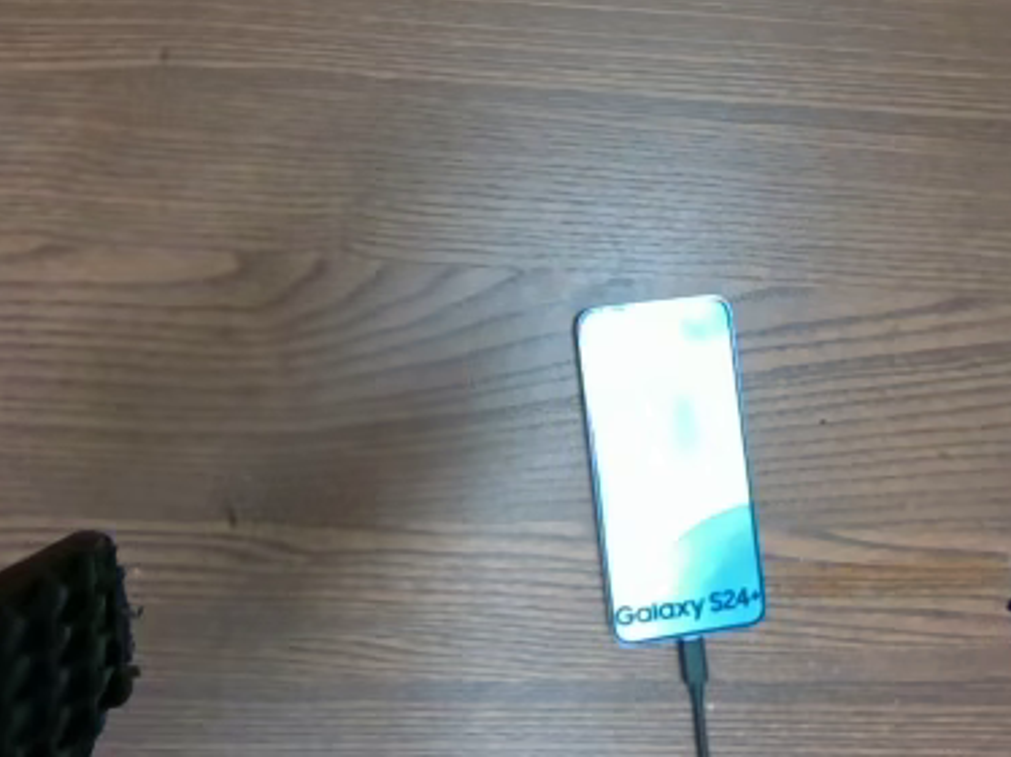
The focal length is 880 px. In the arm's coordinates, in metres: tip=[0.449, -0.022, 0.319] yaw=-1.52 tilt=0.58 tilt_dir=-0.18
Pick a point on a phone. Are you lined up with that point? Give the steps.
Phone: at (660, 360)
Spot straight below the gripper: (443, 416)
Error right in the picture: about 0.102 m
Error up in the picture: about 0.028 m
Picture right, in the arm's axes = (cos(yaw), sin(yaw)) = (cos(-1.52), sin(-1.52)) = (0.051, -0.999)
Picture up, in the arm's axes = (-sin(yaw), cos(yaw)) = (0.999, 0.051)
Move = error right * picture right + error up * picture up = 0.102 * (0.051, -0.999) + 0.028 * (0.999, 0.051) = (0.033, -0.100) m
Target = tip + move = (0.449, -0.022) + (0.033, -0.100) = (0.482, -0.122) m
Distance to move = sqrt(0.033^2 + (-0.100)^2) = 0.105 m
Lined up (within 0.02 m)? 0.105 >= 0.02, so no
